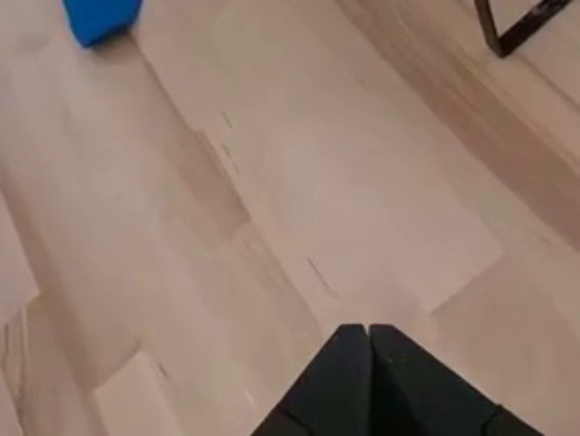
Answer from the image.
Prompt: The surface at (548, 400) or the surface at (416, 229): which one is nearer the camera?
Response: the surface at (548, 400)

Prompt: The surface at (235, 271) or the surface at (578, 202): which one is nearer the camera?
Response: the surface at (578, 202)

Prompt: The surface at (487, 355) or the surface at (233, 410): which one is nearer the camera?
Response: the surface at (487, 355)

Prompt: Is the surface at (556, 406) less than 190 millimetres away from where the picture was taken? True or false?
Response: false

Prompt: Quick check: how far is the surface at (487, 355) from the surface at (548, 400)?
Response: 31 millimetres

